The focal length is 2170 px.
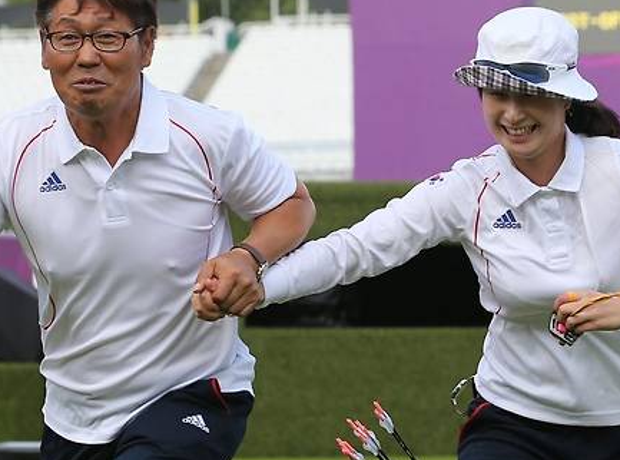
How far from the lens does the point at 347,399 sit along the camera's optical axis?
41.4 ft

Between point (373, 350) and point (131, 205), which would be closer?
point (131, 205)

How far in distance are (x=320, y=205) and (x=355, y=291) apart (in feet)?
2.74

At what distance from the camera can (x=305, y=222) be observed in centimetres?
516

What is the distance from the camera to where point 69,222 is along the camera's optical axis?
193 inches

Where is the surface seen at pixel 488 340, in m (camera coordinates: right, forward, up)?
(0.42, 5.04, -0.26)

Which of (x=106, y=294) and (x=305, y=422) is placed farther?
(x=305, y=422)

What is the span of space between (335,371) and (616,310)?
8110mm

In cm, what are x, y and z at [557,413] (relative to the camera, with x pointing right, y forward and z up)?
(56, 487, -41)

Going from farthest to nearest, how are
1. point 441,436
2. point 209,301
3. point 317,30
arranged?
point 317,30 → point 441,436 → point 209,301

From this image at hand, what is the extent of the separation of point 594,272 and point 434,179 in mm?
471

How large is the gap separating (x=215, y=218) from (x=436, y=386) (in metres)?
7.57

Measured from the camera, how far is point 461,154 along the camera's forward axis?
15819mm

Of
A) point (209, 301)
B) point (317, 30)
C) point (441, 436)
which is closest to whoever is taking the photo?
point (209, 301)

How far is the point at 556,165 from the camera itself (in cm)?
492

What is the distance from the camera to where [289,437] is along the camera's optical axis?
41.4 feet

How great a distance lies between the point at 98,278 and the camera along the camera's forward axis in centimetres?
490

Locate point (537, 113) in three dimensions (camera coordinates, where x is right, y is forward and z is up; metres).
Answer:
(0.51, 4.83, 0.26)

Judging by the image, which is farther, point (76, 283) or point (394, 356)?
point (394, 356)

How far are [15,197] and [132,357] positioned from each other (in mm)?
465

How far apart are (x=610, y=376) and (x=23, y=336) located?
914cm

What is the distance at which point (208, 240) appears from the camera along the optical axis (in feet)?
16.4

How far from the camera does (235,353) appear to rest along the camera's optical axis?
5.06m
